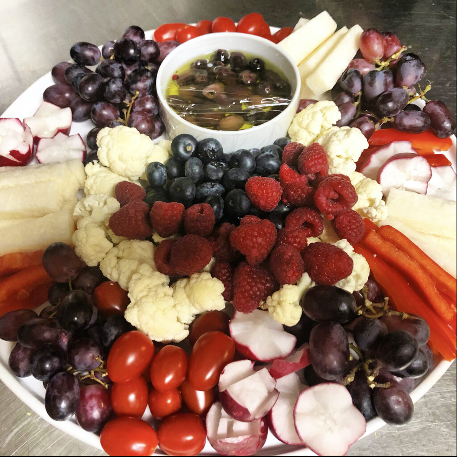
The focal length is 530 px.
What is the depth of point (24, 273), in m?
0.281
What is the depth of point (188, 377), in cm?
25.8
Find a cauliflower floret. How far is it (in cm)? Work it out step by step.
Pixel: (127, 260)
Opposite edges: (105, 275), (152, 244)
Span in pixels = √((152 - 105)² + (275 - 244)²) = 56 px
Actual span ≈ 3.1 cm
Distance = focal length × actual span / span in pixels = 530 × 3.1 / 56 = 29.3 cm
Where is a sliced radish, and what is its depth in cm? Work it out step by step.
Pixel: (286, 409)
Opposite edges: (283, 442), (290, 373)
Span in pixels = √((290 - 283)² + (442 - 373)²) = 69 px
Actual span ≈ 3.3 cm
Distance = focal length × actual span / span in pixels = 530 × 3.3 / 69 = 25.3 cm
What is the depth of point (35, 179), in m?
0.306
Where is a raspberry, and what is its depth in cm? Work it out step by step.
Pixel: (326, 263)
Opposite edges: (303, 255), (351, 272)
Span in pixels = √((351 - 303)² + (272 - 255)²) = 51 px
Actual span ≈ 2.6 cm
Distance = focal length × actual span / span in pixels = 530 × 2.6 / 51 = 27.0 cm
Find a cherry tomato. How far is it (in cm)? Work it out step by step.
Pixel: (209, 359)
Opposite edges: (194, 388), (223, 333)
Span in pixels = √((223 - 194)² + (388 - 333)²) = 62 px
Actual span ≈ 3.0 cm
Distance = focal length × actual span / span in pixels = 530 × 3.0 / 62 = 25.6 cm
